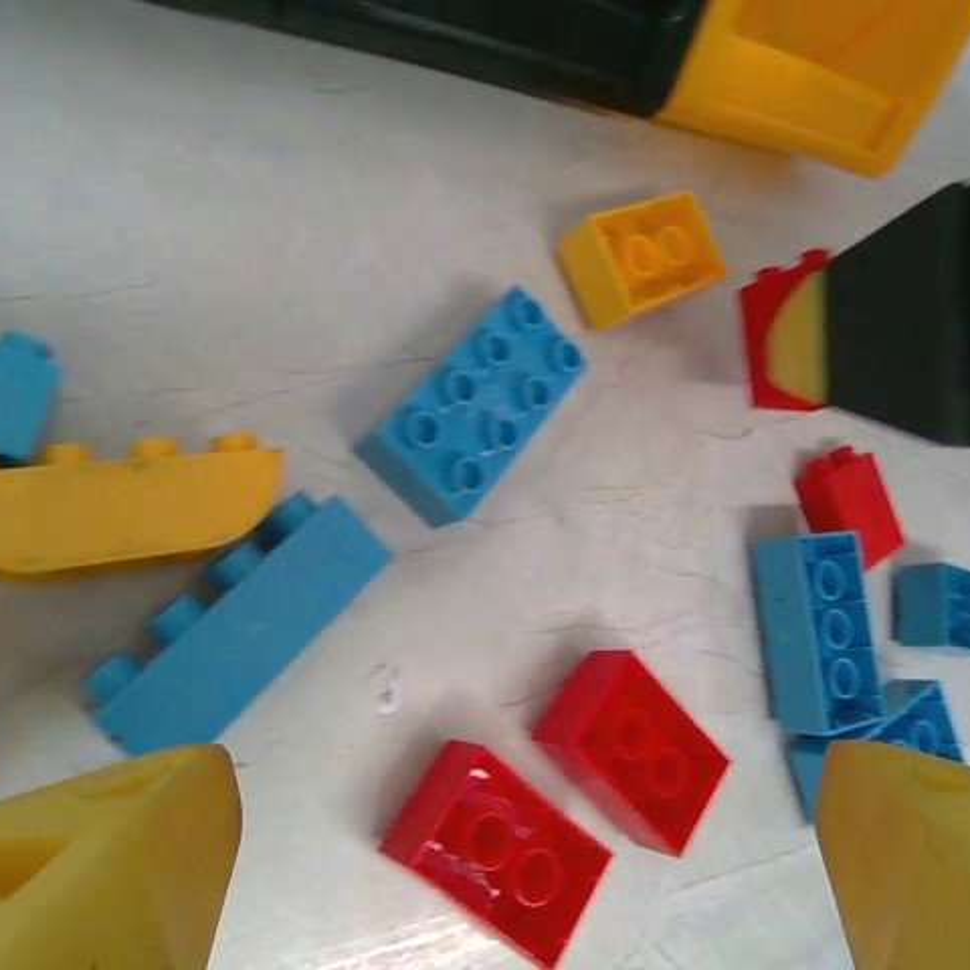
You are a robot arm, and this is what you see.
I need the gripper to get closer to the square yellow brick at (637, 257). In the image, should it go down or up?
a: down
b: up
b
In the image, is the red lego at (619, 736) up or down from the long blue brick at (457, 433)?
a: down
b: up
a
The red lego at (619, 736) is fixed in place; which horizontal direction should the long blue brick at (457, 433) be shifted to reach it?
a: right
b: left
a
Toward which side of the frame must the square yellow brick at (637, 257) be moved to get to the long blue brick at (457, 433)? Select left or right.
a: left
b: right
a
